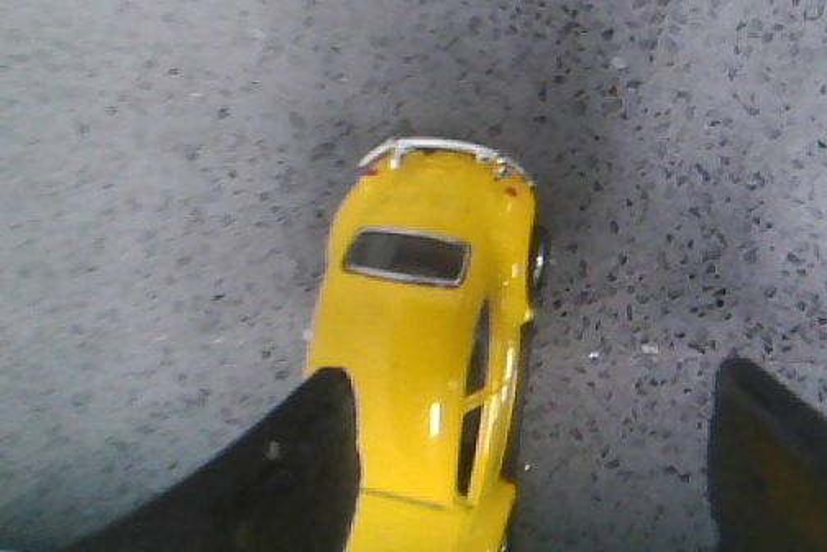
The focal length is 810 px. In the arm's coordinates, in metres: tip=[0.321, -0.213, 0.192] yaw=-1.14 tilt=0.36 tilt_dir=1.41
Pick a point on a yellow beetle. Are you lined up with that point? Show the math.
Yellow beetle: pixel (438, 245)
Spot straight below the gripper: (612, 327)
Gap right in the image ≈ -0.029 m
Gap up in the image ≈ 0.022 m
Image right, in the arm's axes = (cos(yaw), sin(yaw)) = (cos(-1.14), sin(-1.14)) = (0.418, -0.909)
Image up, in the arm's axes = (-sin(yaw), cos(yaw)) = (0.909, 0.418)
Move = gap right · image right + gap up · image up = -0.029 · (0.418, -0.909) + 0.022 · (0.909, 0.418) = (0.008, 0.036) m
Target = tip + move = (0.321, -0.213) + (0.008, 0.036) = (0.329, -0.177) m
Distance to move = √(0.008² + 0.036²) = 0.037 m
Lined up (within 0.02 m)? 0.037 ≥ 0.02, so no
